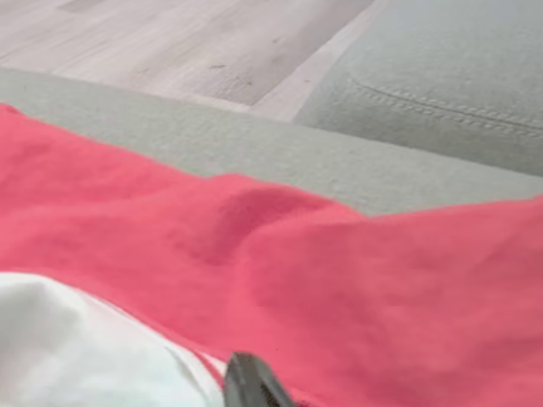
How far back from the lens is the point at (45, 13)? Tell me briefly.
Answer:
Maybe 1687 mm.
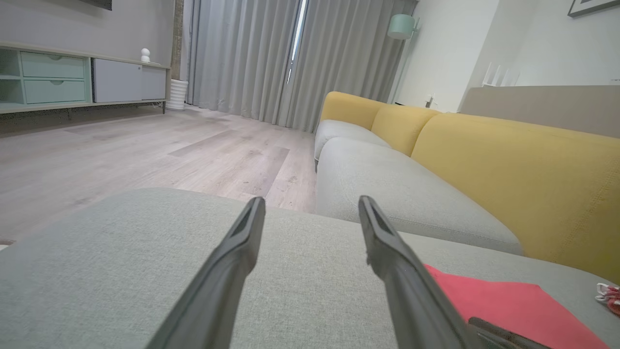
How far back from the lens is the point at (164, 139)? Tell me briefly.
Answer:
Maybe 1793 mm.
